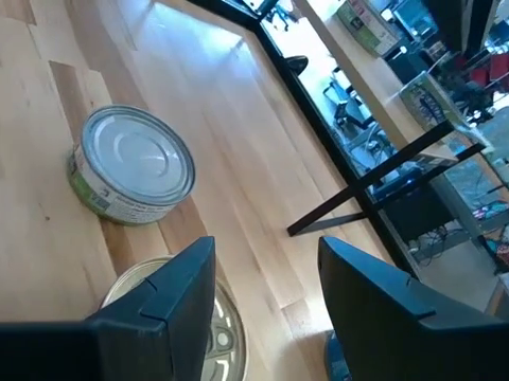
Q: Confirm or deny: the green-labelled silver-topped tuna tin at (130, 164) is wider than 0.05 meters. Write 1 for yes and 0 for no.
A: 1
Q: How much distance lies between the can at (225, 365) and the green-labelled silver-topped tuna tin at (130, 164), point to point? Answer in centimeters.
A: It comes to 13.7 centimeters.
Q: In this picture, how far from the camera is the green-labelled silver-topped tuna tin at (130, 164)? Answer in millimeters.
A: I'd say 230 millimeters.
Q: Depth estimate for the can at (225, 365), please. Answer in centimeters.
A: Depth: 18.2 centimeters.
